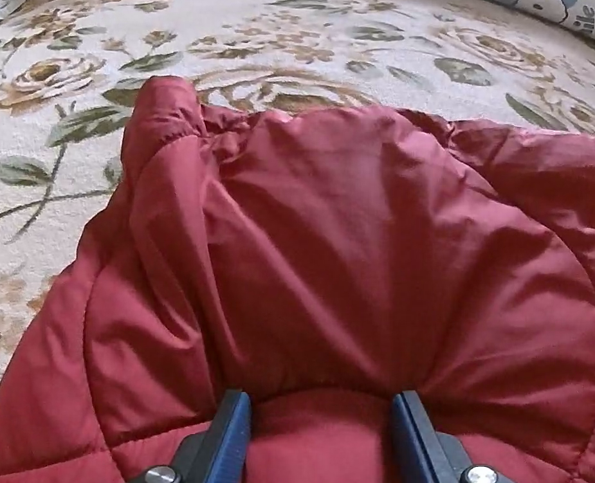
Prompt: The dark red quilted jacket located at (372, 264) to the spot at (27, 246), how far?
A) 10 cm B) 7 cm C) 23 cm D) 15 cm
Response: C

Prompt: depth check: the dark red quilted jacket located at (372, 264) vs the spot at (579, 71), which is farther
A) the dark red quilted jacket located at (372, 264) B) the spot at (579, 71)
Response: B

Prompt: depth from camera for the spot at (591, 460)
A) 12 cm B) 6 cm C) 8 cm
Response: C

